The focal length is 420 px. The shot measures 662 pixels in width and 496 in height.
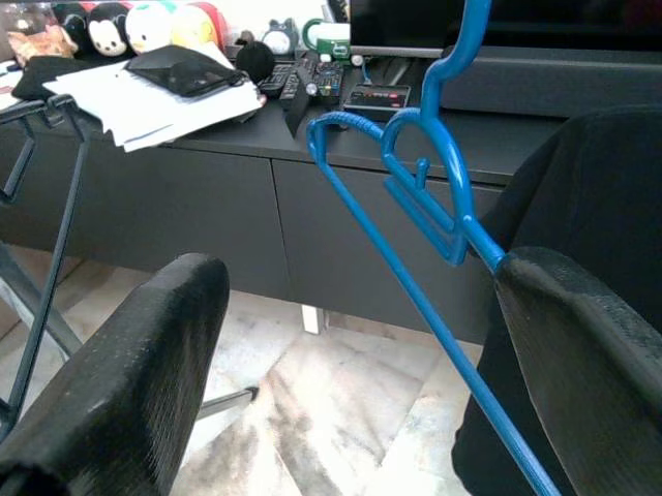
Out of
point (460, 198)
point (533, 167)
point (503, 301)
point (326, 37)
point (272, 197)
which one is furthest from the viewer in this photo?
point (326, 37)

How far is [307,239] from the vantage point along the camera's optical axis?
2.292 ft

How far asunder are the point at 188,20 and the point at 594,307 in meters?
0.928

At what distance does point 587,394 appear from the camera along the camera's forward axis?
0.226 feet

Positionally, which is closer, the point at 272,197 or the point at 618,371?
the point at 618,371

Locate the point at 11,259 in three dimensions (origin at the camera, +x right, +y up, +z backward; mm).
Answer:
(-304, -11, -396)

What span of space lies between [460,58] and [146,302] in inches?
5.31

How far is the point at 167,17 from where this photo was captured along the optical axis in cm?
82.7

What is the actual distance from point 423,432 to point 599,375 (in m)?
0.875

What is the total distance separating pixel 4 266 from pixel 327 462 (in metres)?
0.662

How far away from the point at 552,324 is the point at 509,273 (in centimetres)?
1.9

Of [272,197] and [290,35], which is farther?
[290,35]

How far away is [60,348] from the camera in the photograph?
0.444 m

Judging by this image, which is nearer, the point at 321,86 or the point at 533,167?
the point at 533,167

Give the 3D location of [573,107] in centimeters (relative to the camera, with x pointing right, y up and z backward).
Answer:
(34.0, 20.0, -59.5)

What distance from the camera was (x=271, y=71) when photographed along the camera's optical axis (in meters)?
0.751

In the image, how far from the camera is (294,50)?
860mm

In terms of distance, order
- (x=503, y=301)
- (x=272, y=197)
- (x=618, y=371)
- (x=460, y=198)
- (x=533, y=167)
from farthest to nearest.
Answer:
(x=272, y=197), (x=533, y=167), (x=460, y=198), (x=503, y=301), (x=618, y=371)

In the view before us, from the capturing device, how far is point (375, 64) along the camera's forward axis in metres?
0.774

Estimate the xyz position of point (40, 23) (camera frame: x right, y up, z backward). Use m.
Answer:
(-0.603, 0.464, -0.864)

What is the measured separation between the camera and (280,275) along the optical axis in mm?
788

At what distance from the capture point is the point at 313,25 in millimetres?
820

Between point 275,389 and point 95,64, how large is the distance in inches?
30.86
